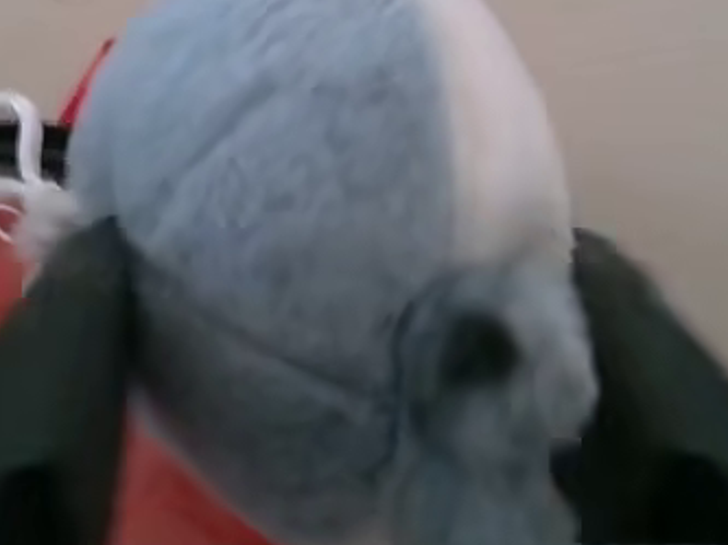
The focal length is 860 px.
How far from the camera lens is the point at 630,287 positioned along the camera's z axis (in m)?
0.10

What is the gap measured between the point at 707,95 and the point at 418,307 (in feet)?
0.36

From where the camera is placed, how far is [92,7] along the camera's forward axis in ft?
0.68

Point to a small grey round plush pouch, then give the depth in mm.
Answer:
(320,215), 96 mm

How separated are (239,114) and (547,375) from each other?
1.77 inches

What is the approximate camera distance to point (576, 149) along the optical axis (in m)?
0.18

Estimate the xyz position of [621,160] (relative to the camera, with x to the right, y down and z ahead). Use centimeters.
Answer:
(5.0, -2.2, 17.6)

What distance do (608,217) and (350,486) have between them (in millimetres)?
91

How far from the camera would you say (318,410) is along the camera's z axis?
0.330ft

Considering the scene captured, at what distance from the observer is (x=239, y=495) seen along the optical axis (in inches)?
4.36

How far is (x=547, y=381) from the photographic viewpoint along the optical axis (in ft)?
0.31

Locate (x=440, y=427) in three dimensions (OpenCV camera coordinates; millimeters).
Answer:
(8, 17, 96)

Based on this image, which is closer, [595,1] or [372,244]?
[372,244]

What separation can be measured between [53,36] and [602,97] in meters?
0.13

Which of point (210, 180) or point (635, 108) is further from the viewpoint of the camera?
point (635, 108)

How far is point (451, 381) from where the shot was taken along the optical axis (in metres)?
0.10

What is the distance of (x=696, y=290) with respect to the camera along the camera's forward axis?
16.6 cm
